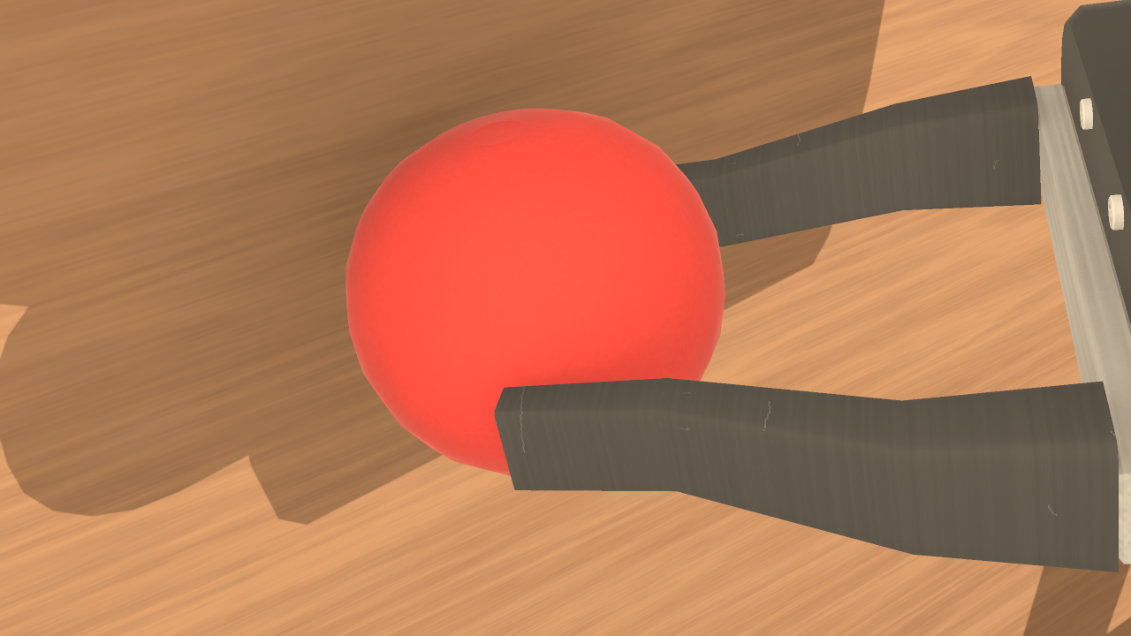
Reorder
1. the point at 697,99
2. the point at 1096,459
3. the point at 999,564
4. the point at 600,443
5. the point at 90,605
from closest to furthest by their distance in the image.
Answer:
1. the point at 1096,459
2. the point at 600,443
3. the point at 90,605
4. the point at 697,99
5. the point at 999,564

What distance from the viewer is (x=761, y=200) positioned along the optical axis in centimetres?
26.4

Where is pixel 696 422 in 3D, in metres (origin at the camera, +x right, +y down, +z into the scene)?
(0.018, 0.015, 0.196)

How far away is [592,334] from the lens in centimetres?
21.2

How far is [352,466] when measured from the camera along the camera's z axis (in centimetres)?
29.2

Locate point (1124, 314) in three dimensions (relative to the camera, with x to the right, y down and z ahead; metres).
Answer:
(0.079, -0.001, 0.197)

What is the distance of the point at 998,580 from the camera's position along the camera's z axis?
1.734 ft

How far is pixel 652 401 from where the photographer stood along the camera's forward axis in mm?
202

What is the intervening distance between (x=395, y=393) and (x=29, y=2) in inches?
3.17

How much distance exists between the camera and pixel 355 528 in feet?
0.99

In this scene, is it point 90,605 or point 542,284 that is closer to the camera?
point 542,284

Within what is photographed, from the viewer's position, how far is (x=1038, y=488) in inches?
6.88

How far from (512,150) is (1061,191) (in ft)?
0.30

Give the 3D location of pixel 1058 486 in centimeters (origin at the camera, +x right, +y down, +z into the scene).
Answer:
(6.1, 2.1, 17.4)

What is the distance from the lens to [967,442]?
0.18 metres

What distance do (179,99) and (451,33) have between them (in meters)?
0.05

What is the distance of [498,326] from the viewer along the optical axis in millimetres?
211

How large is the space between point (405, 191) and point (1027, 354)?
0.29 meters

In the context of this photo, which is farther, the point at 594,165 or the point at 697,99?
the point at 697,99

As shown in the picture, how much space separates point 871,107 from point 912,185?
7.9 centimetres

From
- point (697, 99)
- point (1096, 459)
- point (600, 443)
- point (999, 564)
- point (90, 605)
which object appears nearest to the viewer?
point (1096, 459)
